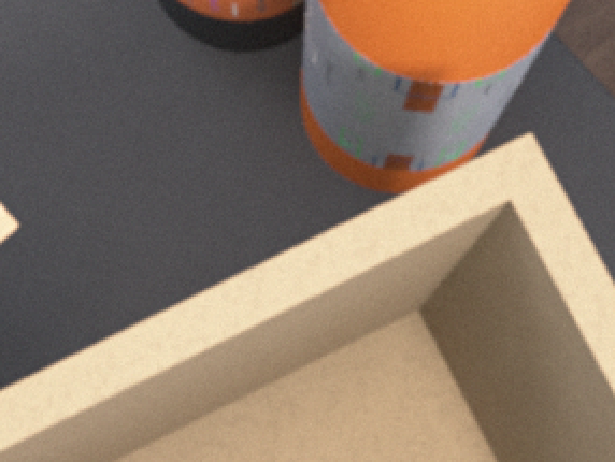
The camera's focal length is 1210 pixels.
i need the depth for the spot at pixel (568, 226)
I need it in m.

0.325 meters

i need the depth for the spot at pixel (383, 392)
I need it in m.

0.531 meters

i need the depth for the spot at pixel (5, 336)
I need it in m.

0.534 meters

